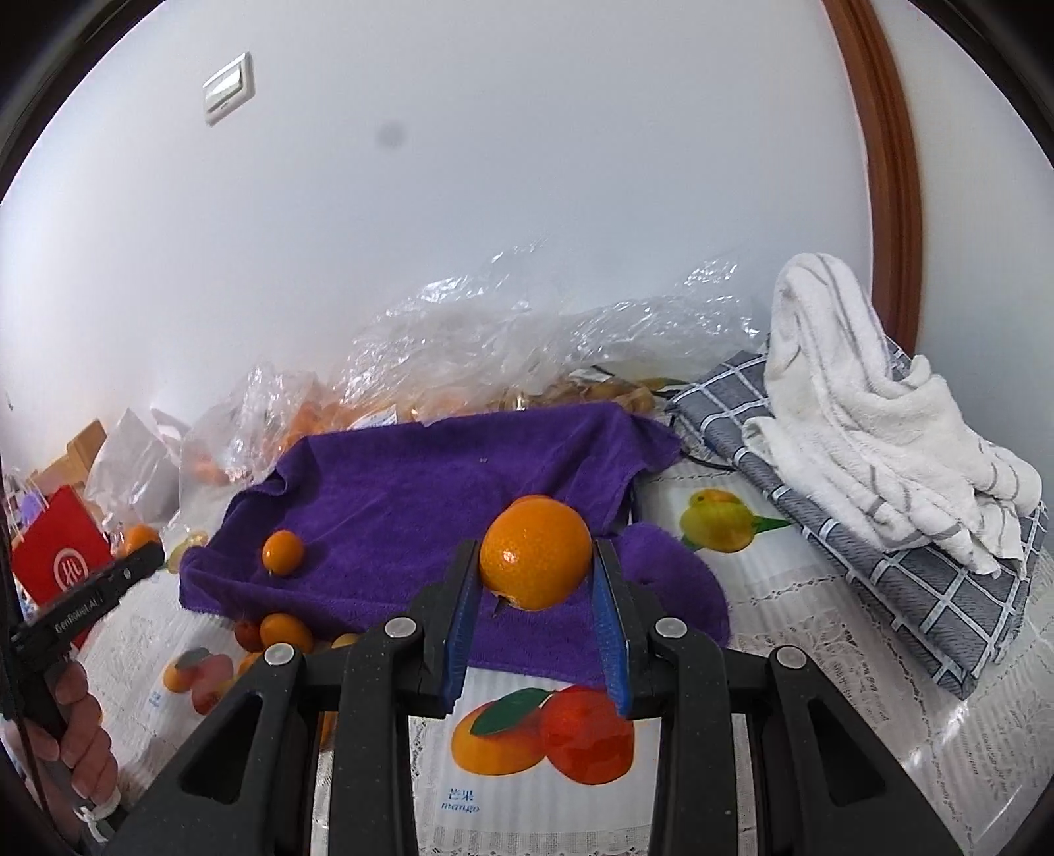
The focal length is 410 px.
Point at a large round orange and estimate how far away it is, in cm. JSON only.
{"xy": [535, 554], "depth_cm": 10.2}
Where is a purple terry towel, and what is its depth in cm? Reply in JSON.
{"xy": [382, 506], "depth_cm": 31.5}
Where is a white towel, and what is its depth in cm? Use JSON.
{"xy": [825, 376], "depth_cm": 21.9}
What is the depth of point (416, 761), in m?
0.141
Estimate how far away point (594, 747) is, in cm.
14.1
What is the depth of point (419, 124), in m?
0.318
